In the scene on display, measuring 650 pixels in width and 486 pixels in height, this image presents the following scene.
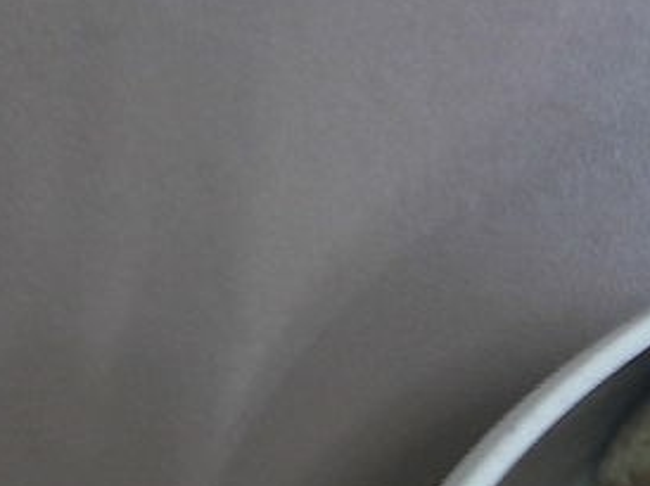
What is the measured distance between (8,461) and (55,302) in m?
0.022

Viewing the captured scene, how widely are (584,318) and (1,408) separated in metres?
0.093

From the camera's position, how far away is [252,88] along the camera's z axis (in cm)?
15.3

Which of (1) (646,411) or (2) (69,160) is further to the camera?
(1) (646,411)

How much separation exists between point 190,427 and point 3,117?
0.050 metres

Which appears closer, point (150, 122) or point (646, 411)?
point (150, 122)

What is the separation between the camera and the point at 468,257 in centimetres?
17.1

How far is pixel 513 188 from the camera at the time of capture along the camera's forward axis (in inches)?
6.81

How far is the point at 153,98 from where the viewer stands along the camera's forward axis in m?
0.147

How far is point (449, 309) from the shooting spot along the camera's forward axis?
0.558ft

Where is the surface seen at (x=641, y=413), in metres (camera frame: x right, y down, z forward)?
(0.047, 0.026, 0.171)

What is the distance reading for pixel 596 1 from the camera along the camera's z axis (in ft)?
0.578

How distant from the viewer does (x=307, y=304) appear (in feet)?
0.524

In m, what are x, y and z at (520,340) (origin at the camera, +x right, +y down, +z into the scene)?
(0.030, 0.015, 0.176)

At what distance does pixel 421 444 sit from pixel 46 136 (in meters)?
0.074

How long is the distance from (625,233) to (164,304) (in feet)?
0.253

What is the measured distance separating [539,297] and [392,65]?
0.044 meters

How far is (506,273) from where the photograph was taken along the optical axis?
0.570ft

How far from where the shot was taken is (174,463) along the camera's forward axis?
0.153 meters

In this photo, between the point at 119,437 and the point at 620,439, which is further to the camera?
the point at 620,439

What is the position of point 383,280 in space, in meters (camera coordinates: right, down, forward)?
(0.008, 0.006, 0.165)
